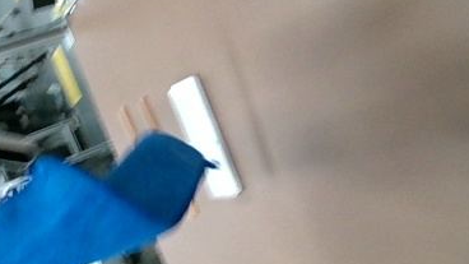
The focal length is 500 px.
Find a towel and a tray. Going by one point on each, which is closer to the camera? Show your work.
Towel: pixel (83, 228), depth ≈ 40.7 cm
Tray: pixel (204, 135), depth ≈ 99.9 cm
Depths: 40.7 < 99.9
Closer to the camera: towel
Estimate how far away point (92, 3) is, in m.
1.231
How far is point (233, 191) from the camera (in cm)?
98.8
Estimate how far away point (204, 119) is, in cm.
97.4
